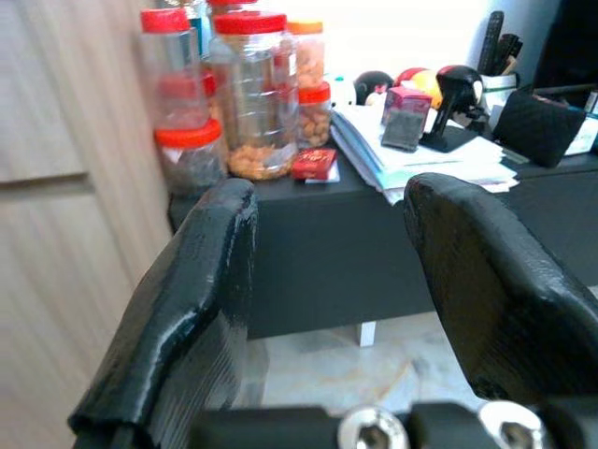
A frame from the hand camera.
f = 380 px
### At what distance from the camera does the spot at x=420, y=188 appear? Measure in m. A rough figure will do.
about 0.09 meters

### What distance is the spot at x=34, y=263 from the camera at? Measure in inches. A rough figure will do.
about 16 inches

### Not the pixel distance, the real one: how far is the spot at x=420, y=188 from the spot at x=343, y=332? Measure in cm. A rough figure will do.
about 98 centimeters

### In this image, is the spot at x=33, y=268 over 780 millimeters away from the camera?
nope

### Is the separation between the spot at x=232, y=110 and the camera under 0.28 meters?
nope

